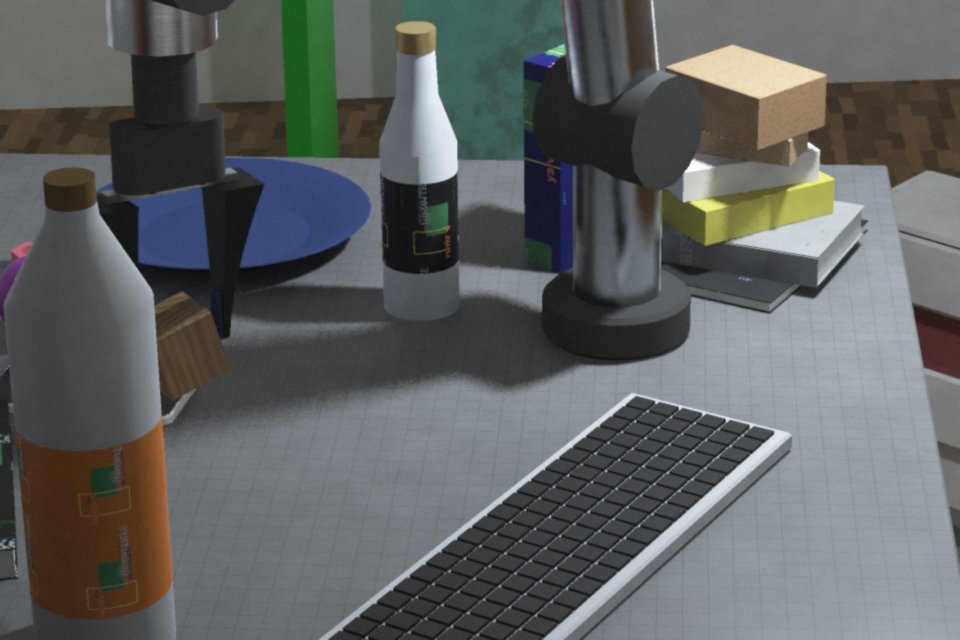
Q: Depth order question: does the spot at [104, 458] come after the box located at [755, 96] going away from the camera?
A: no
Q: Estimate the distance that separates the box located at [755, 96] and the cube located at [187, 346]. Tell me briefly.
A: Somewhere around 2.0 feet.
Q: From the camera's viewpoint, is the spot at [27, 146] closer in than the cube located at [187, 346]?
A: no
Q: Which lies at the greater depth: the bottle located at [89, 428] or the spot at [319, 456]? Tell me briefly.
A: The spot at [319, 456] is deeper.
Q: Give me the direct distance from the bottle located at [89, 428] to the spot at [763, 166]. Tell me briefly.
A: roughly 2.5 feet
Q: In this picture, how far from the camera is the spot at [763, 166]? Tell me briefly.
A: It's about 7.2 feet away.
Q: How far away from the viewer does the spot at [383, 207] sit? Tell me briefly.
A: Around 7.0 feet.
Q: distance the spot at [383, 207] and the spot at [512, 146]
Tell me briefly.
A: Looks like 8.7 feet.
